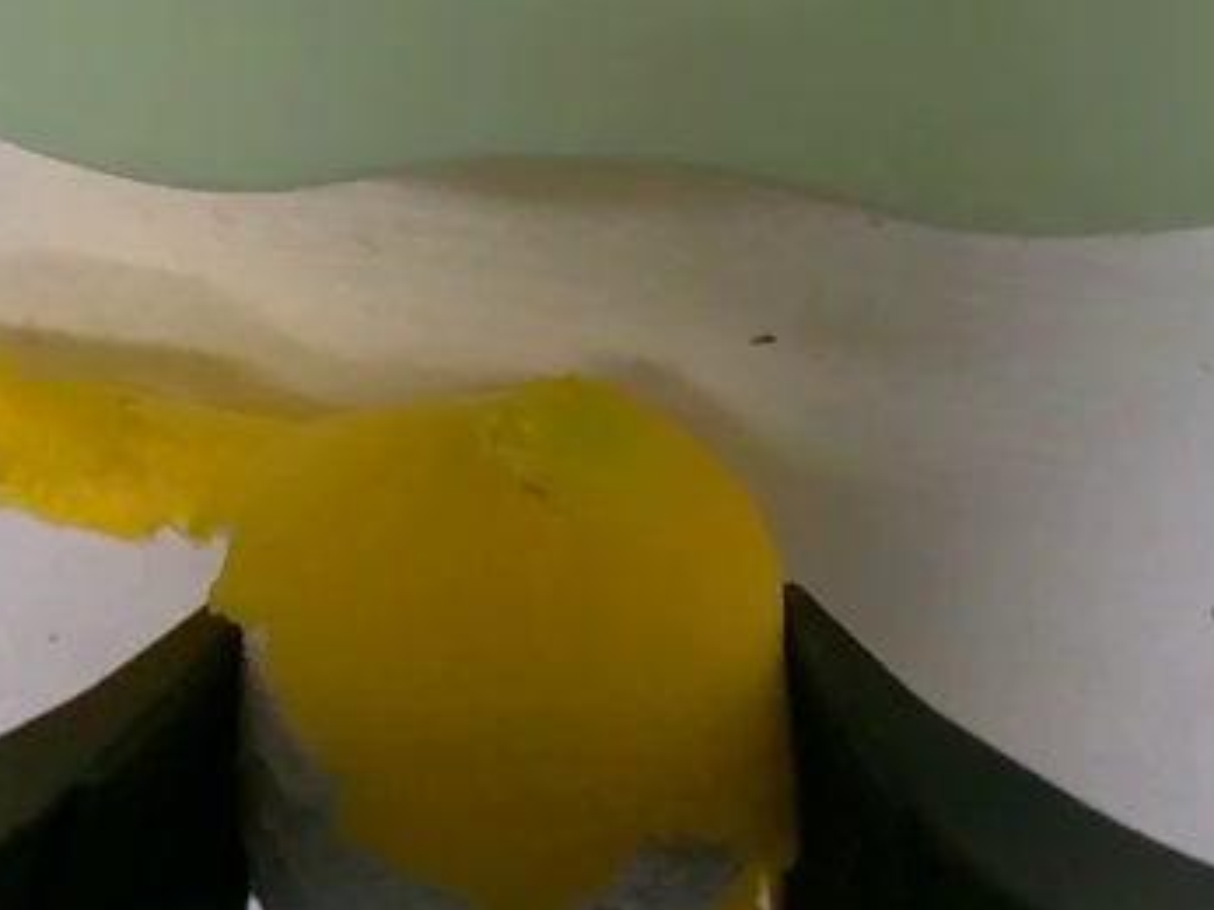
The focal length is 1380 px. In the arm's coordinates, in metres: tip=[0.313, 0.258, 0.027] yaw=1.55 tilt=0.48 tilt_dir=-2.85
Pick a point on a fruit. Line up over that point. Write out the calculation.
Fruit: pixel (495, 649)
Where the gripper would land: (523, 610)
Gap right in the image ≈ 0.003 m
Gap up in the image ≈ 0.013 m, ignoring height (the point only appears below the landing spot because of the viewpoint)
Image right, in the arm's axes = (cos(yaw), sin(yaw)) = (cos(1.55), sin(1.55)) = (0.021, 1.000)
Image up, in the arm's axes = (-sin(yaw), cos(yaw)) = (-1.000, 0.021)
Move = gap right × image right + gap up × image up = 0.003 × (0.021, 1.000) + 0.013 × (-1.000, 0.021) = (-0.013, 0.003) m
Goal = tip + move = (0.313, 0.258) + (-0.013, 0.003) = (0.300, 0.261) m
Distance to move = √((-0.013)² + 0.003²) = 0.013 m
Lined up before moving (within 0.02 m)? 0.013 < 0.02, so yes
